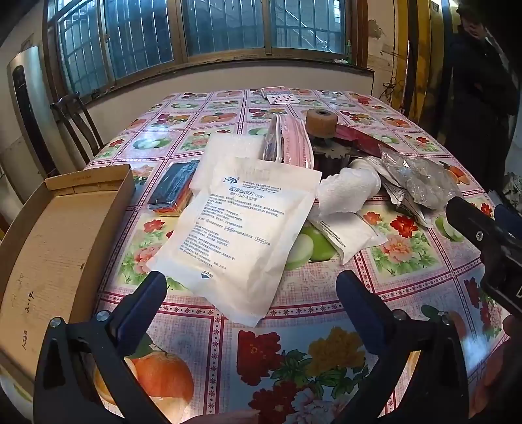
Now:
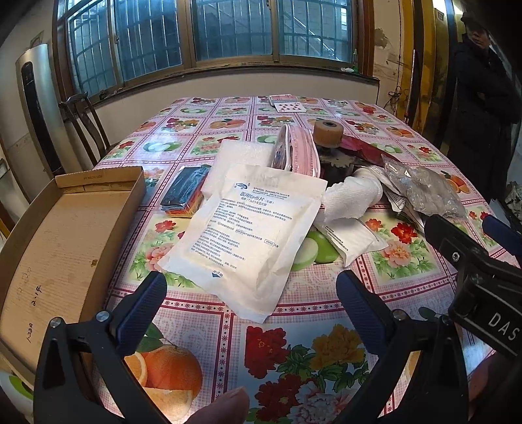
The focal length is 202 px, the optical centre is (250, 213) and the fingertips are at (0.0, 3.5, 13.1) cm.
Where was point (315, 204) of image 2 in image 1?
[309, 197]
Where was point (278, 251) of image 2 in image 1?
[270, 249]
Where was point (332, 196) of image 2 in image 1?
[327, 189]
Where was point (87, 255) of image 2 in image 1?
[76, 259]
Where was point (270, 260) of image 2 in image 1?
[261, 259]
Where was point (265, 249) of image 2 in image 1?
[256, 247]
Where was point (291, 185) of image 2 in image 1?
[283, 177]
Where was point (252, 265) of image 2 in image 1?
[242, 265]
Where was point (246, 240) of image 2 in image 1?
[236, 238]
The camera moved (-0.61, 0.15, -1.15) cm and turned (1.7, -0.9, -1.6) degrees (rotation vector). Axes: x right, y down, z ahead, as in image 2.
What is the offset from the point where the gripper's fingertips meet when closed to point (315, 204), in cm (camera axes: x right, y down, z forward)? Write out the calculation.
Match in image 1: (309, 197)
Lens distortion: small
Corrected for the turn = (309, 197) rotated by (-1.7, 0.9, 1.6) degrees = (313, 205)
Parallax in x = 313 − 315 = -2 px, too small to triangulate
Depth by eye ≈ 16.6 cm
Right of the camera ≈ 5.5 cm
Down from the camera ≈ -0.8 cm
From the fingertips = (right, down, depth) − fingertips = (5.5, -0.8, 16.6) − (0.0, 3.5, 13.1) = (5.5, -4.3, 3.5) cm
If I closed now, would that point be between the fingertips? no
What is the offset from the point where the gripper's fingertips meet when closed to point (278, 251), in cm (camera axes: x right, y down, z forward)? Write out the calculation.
Match in image 1: (270, 249)
Lens distortion: small
Corrected for the turn = (270, 249) rotated by (-1.7, 0.9, 1.6) degrees = (272, 256)
Parallax in x = 272 − 278 = -6 px, too small to triangulate
Depth by eye ≈ 15.5 cm
Right of the camera = (x − centre x) × depth / focal length = (278 − 250) × 15.5 / 202 = 2.1 cm
Down from the camera = (y − centre y) × depth / focal length = (251 − 213) × 15.5 / 202 = 2.9 cm
From the fingertips = (right, down, depth) − fingertips = (2.1, 2.9, 15.5) − (0.0, 3.5, 13.1) = (2.1, -0.6, 2.4) cm
If I closed now, would that point be between the fingertips? no
